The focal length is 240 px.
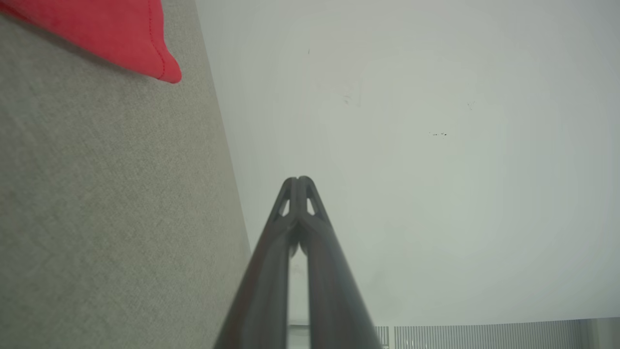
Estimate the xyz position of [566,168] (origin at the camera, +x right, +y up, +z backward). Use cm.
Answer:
(73.9, -0.5, -64.0)

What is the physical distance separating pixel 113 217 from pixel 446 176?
0.77m

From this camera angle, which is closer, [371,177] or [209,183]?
[209,183]

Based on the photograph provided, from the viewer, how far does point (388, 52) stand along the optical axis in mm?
519

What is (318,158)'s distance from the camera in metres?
0.66

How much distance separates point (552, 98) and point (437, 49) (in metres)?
0.36

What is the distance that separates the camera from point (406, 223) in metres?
0.81

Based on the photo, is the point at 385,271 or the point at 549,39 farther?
the point at 385,271

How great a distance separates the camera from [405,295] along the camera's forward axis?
3.050 ft

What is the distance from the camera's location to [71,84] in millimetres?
132

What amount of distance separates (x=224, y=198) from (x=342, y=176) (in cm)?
40.1

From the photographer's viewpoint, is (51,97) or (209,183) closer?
(51,97)

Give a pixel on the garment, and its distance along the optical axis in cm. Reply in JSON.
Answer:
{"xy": [121, 33], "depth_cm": 14.2}

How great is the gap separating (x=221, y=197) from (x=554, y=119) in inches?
33.62

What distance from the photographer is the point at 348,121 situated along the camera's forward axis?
605mm

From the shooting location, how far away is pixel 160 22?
0.17 meters

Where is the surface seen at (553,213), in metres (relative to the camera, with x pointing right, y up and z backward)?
(0.781, -0.146, -0.718)

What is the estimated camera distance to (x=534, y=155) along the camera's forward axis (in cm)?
67.0
